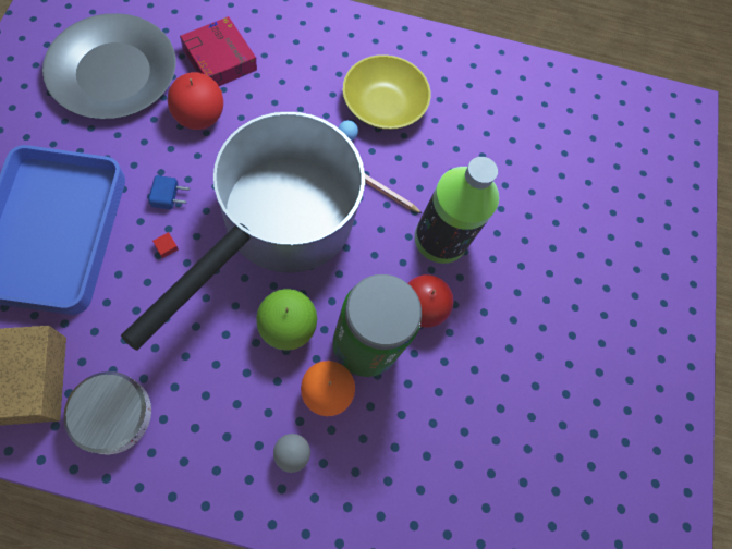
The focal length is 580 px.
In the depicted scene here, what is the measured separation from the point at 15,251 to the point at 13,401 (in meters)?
0.20

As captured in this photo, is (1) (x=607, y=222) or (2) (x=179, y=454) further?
(1) (x=607, y=222)

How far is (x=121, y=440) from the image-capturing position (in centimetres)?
58.0

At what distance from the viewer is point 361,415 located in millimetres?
657

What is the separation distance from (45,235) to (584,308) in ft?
2.20

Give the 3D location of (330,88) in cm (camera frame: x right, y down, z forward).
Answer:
(-5.0, -26.1, 80.9)

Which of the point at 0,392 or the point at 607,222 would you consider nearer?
the point at 0,392

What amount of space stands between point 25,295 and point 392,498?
0.48 meters

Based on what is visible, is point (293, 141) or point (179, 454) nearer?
point (179, 454)

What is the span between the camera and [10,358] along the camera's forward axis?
575mm

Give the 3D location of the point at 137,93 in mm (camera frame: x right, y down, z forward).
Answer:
(-310, -246, 762)

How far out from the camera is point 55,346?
60.6cm

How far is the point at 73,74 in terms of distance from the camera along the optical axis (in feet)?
2.49

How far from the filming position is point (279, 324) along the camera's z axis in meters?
0.62

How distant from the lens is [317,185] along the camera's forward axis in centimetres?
74.8

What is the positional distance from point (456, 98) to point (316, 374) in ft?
1.49

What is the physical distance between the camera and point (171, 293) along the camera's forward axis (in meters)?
0.56

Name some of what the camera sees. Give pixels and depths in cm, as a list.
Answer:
- box (219, 51): 77.4 cm
- can (107, 413): 58.8 cm
- bowl (386, 92): 81.3 cm
- jar (376, 325): 54.5 cm
